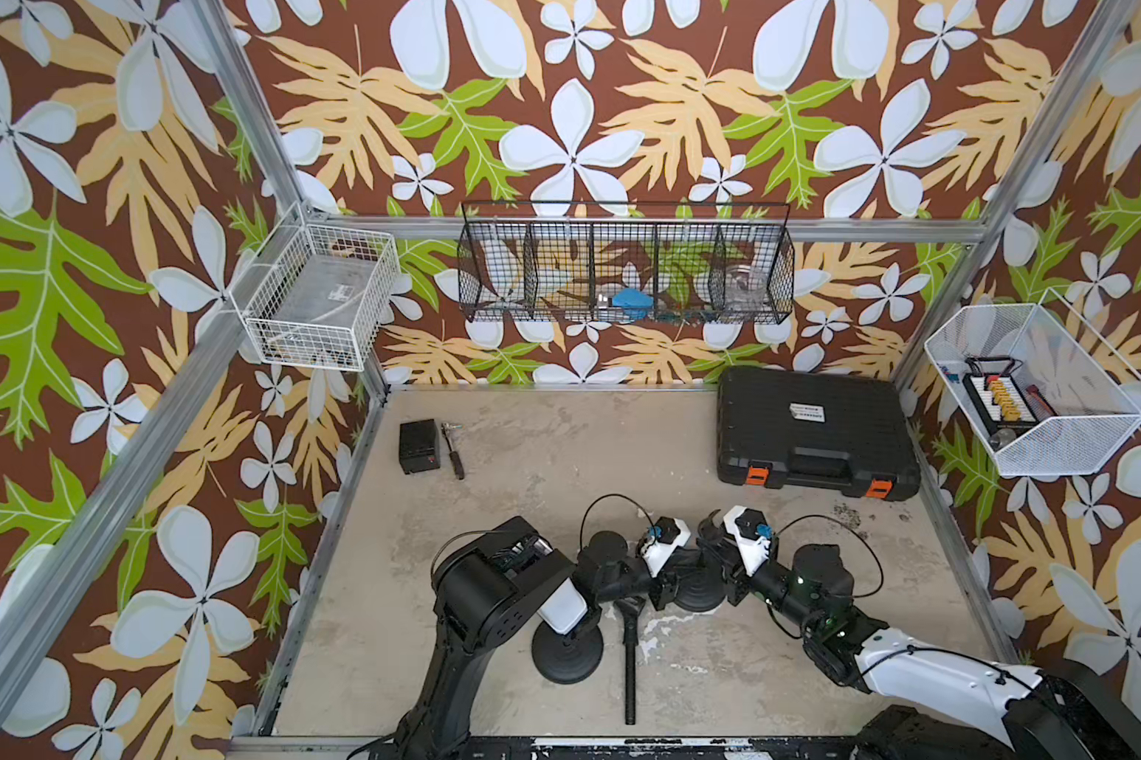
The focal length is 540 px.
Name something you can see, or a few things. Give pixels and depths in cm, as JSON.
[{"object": "black plastic tool case", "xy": [806, 425], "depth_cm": 107.6}, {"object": "small ratchet screwdriver", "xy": [447, 429], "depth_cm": 113.5}, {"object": "small black box", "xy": [418, 447], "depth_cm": 107.7}]
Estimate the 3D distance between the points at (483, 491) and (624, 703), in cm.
47.0
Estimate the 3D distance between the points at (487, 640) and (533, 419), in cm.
69.7
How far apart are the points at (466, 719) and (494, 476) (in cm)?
51.6
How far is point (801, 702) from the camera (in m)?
0.823
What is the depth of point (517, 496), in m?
1.054
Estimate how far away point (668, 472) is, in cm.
108.8
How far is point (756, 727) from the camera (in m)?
0.799
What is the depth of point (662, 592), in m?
0.814
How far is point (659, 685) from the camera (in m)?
0.834
